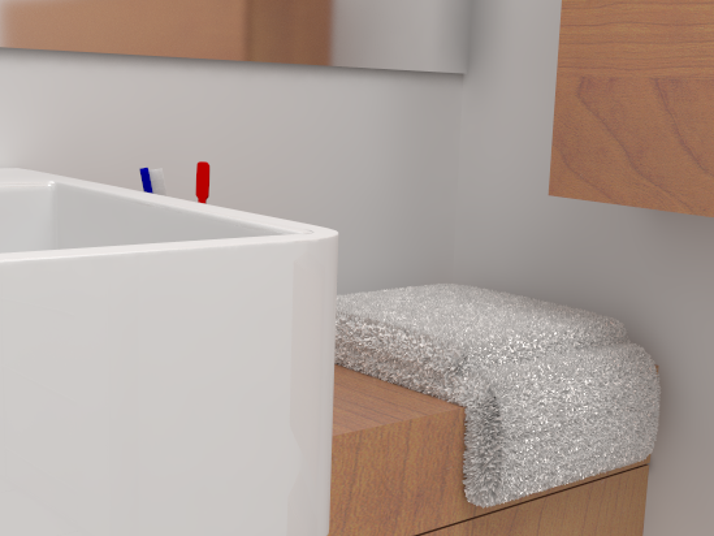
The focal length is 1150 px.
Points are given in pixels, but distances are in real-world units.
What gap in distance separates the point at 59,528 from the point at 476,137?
1015 millimetres

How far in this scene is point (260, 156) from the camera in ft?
4.56

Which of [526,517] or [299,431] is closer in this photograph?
[299,431]

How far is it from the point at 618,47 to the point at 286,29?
41 centimetres

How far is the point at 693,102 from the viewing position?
3.66ft

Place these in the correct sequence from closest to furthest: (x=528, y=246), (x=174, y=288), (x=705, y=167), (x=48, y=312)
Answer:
(x=48, y=312), (x=174, y=288), (x=705, y=167), (x=528, y=246)

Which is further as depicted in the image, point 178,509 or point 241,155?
point 241,155

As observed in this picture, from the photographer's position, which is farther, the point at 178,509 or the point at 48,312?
the point at 178,509

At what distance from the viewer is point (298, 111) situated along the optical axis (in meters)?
1.42

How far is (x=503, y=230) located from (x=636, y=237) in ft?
0.72

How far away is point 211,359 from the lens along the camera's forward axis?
2.37 feet

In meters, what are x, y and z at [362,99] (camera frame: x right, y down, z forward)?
(0.01, -0.21, 1.48)

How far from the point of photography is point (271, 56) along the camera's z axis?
4.49 ft

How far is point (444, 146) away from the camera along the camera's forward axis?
1580mm

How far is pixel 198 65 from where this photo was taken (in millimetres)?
1319

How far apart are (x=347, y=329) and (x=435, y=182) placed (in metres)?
0.36

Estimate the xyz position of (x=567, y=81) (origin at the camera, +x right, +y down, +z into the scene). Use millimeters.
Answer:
(226, -199, 1235)

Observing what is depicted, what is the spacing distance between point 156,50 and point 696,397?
2.38ft

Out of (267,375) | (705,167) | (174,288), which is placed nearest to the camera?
(174,288)

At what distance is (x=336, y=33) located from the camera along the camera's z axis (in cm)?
142

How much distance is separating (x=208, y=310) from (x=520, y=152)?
2.85 feet

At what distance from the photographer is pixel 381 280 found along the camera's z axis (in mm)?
1542

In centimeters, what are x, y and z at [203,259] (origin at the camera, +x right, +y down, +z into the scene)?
(-9, 0, 71)
